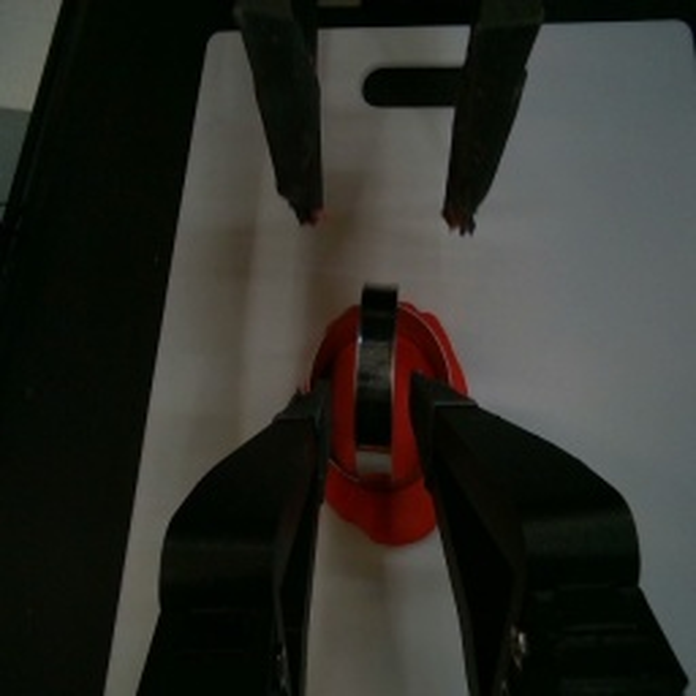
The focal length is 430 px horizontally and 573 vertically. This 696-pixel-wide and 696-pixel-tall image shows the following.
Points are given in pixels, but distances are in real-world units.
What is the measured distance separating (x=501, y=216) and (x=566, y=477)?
0.527 ft

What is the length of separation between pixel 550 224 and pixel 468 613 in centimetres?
16.8

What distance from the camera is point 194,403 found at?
0.211 metres

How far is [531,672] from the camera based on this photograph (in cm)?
7.0

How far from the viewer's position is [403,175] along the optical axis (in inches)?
9.01

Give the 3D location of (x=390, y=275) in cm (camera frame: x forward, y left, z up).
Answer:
(21.7, -2.2, 2.8)

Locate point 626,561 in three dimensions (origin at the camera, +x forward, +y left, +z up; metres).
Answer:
(0.070, -0.047, -0.027)

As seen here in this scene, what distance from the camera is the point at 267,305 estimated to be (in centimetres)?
21.9

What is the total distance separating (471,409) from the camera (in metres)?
0.112

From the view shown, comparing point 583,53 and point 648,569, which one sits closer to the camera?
point 648,569

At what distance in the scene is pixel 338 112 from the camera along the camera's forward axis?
0.240 m

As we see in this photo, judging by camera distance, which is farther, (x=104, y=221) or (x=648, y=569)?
(x=104, y=221)

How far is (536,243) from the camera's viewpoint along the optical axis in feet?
0.707

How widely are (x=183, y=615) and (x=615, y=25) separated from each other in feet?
0.981

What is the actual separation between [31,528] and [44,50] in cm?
22.0

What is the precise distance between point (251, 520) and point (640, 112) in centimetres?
25.9

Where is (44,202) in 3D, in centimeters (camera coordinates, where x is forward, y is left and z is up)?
(24.4, 17.5, 6.3)

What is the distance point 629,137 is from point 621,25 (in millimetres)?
55

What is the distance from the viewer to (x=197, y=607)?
7.0 cm

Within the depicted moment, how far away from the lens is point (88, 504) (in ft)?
0.673
